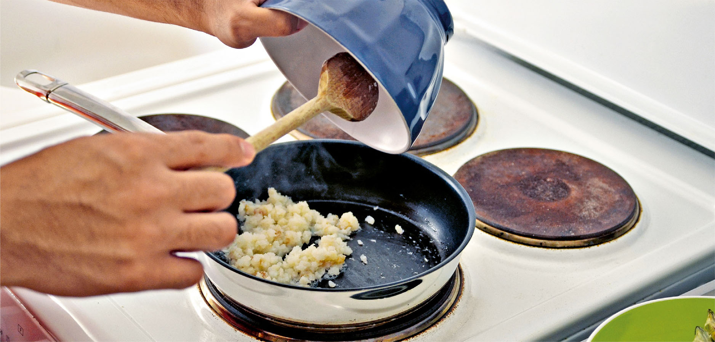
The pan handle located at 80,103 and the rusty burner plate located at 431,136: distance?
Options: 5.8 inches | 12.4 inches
12.4 inches
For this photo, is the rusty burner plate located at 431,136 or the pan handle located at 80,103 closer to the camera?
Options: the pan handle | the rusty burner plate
the pan handle
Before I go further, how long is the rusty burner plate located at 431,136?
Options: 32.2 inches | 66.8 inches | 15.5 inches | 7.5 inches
7.5 inches
